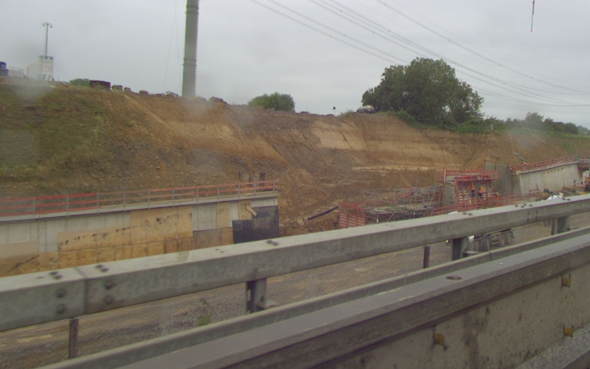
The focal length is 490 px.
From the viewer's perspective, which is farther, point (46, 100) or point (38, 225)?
point (46, 100)

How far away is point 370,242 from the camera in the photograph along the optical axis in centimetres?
5152

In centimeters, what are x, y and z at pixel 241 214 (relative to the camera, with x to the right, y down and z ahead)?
(-471, 247, 4335)

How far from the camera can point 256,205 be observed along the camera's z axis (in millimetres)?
44406

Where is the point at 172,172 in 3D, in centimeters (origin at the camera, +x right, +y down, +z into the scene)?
(-1090, -108, 4405)

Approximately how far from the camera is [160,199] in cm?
4124

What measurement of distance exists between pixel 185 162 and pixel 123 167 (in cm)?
591

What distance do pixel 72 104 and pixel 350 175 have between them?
42088 millimetres

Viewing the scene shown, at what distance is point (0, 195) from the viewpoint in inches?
1381

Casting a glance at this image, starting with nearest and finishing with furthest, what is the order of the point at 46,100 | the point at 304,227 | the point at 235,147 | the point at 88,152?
the point at 88,152 → the point at 46,100 → the point at 304,227 → the point at 235,147

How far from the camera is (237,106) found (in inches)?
3000

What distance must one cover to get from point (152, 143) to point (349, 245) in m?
22.6

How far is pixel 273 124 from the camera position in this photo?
255 ft

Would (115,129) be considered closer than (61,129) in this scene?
No

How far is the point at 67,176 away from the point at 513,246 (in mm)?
33161

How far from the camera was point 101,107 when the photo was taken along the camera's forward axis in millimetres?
48219

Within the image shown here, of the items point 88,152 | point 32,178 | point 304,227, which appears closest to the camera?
point 32,178

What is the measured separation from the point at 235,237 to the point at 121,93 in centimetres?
2052

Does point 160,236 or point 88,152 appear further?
point 88,152

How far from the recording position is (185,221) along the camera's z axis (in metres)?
40.2

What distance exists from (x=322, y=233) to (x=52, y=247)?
1117 inches

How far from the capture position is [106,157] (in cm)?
4224

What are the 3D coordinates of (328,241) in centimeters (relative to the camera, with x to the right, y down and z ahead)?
(367, 595, 5394)
